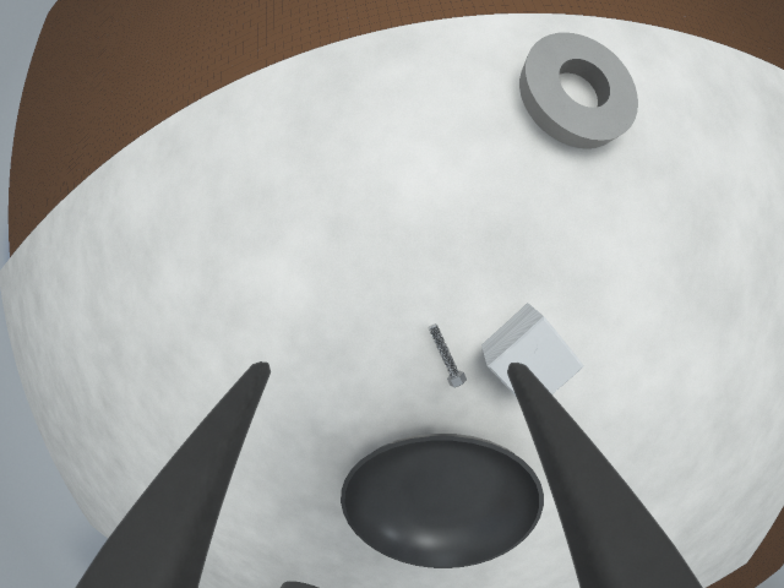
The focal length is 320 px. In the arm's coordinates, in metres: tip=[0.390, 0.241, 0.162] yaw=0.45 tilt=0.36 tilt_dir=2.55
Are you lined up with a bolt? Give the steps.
Bolt: at (447, 358)
Spot straight below the gripper: (424, 297)
Error right in the image ≈ 0.015 m
Error up in the image ≈ -0.034 m
Image right, in the arm's axes = (cos(yaw), sin(yaw)) = (cos(0.45), sin(0.45)) = (0.900, 0.435)
Image up, in the arm's axes = (-sin(yaw), cos(yaw)) = (-0.435, 0.900)
Move = error right × image right + error up × image up = 0.015 × (0.900, 0.435) + (-0.034) × (-0.435, 0.900) = (0.028, -0.024) m
Goal = tip + move = (0.390, 0.241) + (0.028, -0.024) = (0.418, 0.217) m
Length of the move = √(0.028² + (-0.024)²) = 0.037 m
Lined up (within 0.02 m)? 0.037 ≥ 0.02, so no
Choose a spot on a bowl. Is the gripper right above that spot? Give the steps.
Bowl: at (442, 500)
Spot straight below the gripper: (424, 297)
Error right in the image ≈ 0.020 m
Error up in the image ≈ -0.149 m
Image right, in the arm's axes = (cos(yaw), sin(yaw)) = (cos(0.45), sin(0.45)) = (0.900, 0.435)
Image up, in the arm's axes = (-sin(yaw), cos(yaw)) = (-0.435, 0.900)
Move = error right × image right + error up × image up = 0.020 × (0.900, 0.435) + (-0.149) × (-0.435, 0.900) = (0.083, -0.125) m
Goal = tip + move = (0.390, 0.241) + (0.083, -0.125) = (0.473, 0.116) m
Length of the move = √(0.083² + (-0.125)²) = 0.150 m
Lined up (within 0.02 m)? 0.150 ≥ 0.02, so no
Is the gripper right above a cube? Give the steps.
Cube: at (531, 349)
Spot straight below the gripper: (424, 297)
Error right in the image ≈ 0.054 m
Error up in the image ≈ -0.016 m
Image right, in the arm's axes = (cos(yaw), sin(yaw)) = (cos(0.45), sin(0.45)) = (0.900, 0.435)
Image up, in the arm's axes = (-sin(yaw), cos(yaw)) = (-0.435, 0.900)
Move = error right × image right + error up × image up = 0.054 × (0.900, 0.435) + (-0.016) × (-0.435, 0.900) = (0.056, 0.009) m
Goal = tip + move = (0.390, 0.241) + (0.056, 0.009) = (0.446, 0.250) m
Length of the move = √(0.056² + 0.009²) = 0.057 m
Lined up (within 0.02 m)? 0.057 ≥ 0.02, so no
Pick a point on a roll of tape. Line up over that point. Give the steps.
Roll of tape: at (561, 108)
Spot straight below the gripper: (424, 297)
Error right in the image ≈ 0.075 m
Error up in the image ≈ 0.107 m
Image right, in the arm's axes = (cos(yaw), sin(yaw)) = (cos(0.45), sin(0.45)) = (0.900, 0.435)
Image up, in the arm's axes = (-sin(yaw), cos(yaw)) = (-0.435, 0.900)
Move = error right × image right + error up × image up = 0.075 × (0.900, 0.435) + 0.107 × (-0.435, 0.900) = (0.021, 0.129) m
Goal = tip + move = (0.390, 0.241) + (0.021, 0.129) = (0.411, 0.370) m
Length of the move = √(0.021² + 0.129²) = 0.131 m
Already lined up (within 0.02 m)? 0.131 ≥ 0.02, so no
